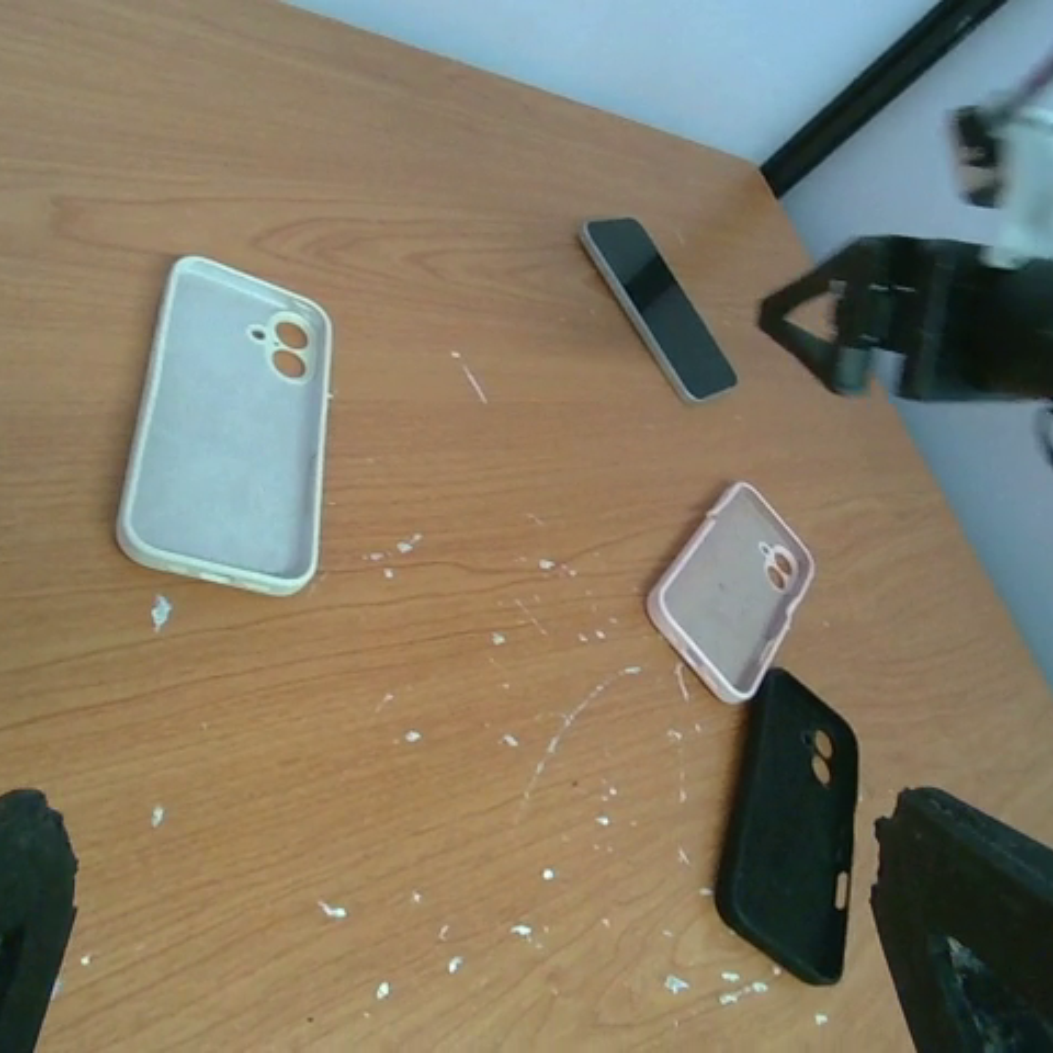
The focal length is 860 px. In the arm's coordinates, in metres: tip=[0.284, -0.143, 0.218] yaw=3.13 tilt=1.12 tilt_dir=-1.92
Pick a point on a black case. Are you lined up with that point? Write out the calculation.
Black case: pixel (786, 854)
Spot straight below the gripper: (62, 992)
Offset right in the image ~ 0.323 m
Offset up in the image ~ 0.075 m
Image right, in the arm's axes = (cos(yaw), sin(yaw)) = (cos(3.13), sin(3.13)) = (-1.000, 0.012)
Image up, in the arm's axes = (-sin(yaw), cos(yaw)) = (-0.012, -1.000)
Move = offset right * image right + offset up * image up = 0.323 * (-1.000, 0.012) + 0.075 * (-0.012, -1.000) = (-0.324, -0.071) m
New position = tip + move = (0.284, -0.143) + (-0.324, -0.071) = (-0.040, -0.214) m
Length of the move = sqrt((-0.324)**2 + (-0.071)**2) = 0.332 m
Lined up (within 0.02 m)? 0.332 >= 0.02, so no
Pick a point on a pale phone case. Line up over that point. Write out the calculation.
Pale phone case: pixel (220, 499)
Spot straight below the gripper: (62, 992)
Offset right in the image ~ 0.017 m
Offset up in the image ~ 0.173 m
Image right, in the arm's axes = (cos(yaw), sin(yaw)) = (cos(3.13), sin(3.13)) = (-1.000, 0.012)
Image up, in the arm's axes = (-sin(yaw), cos(yaw)) = (-0.012, -1.000)
Move = offset right * image right + offset up * image up = 0.017 * (-1.000, 0.012) + 0.173 * (-0.012, -1.000) = (-0.019, -0.173) m
New position = tip + move = (0.284, -0.143) + (-0.019, -0.173) = (0.265, -0.316) m
Length of the move = sqrt((-0.019)**2 + (-0.173)**2) = 0.174 m
Lined up before moving (within 0.02 m)? 0.174 >= 0.02, so no
